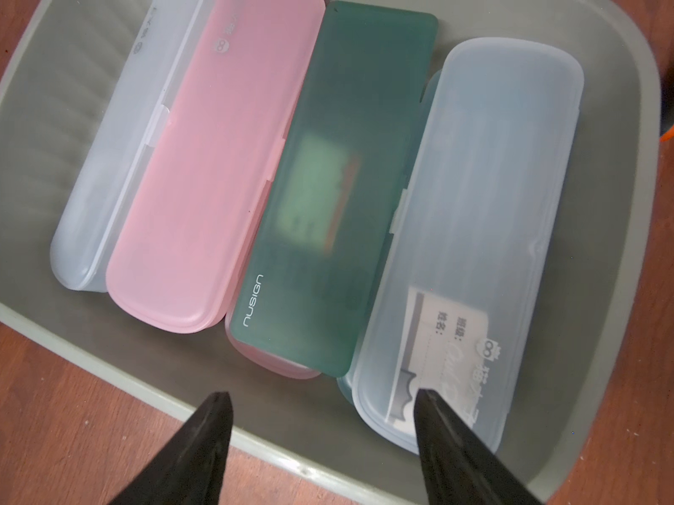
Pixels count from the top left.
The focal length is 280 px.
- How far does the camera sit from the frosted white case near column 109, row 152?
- 18.3 centimeters.
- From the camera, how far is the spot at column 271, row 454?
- 12.7 centimeters.
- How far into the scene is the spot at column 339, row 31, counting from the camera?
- 17.5 centimeters.
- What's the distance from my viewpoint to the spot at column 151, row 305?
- 15.9 centimeters.
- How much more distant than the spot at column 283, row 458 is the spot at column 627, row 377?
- 5.4 centimeters.
